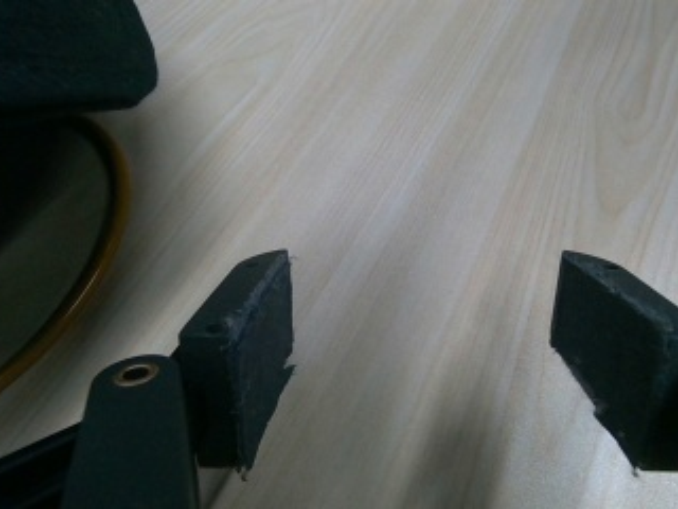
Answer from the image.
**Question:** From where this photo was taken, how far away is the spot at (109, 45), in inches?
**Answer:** 3.9 in.

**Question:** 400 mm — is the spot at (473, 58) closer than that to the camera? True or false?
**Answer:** True.

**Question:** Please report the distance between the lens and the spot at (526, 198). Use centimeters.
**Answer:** 16.3 cm.

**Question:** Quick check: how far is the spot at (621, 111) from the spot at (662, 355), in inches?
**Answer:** 6.0 in.

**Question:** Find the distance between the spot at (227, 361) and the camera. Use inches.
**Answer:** 2.8 in.

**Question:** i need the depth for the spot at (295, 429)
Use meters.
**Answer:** 0.133 m.

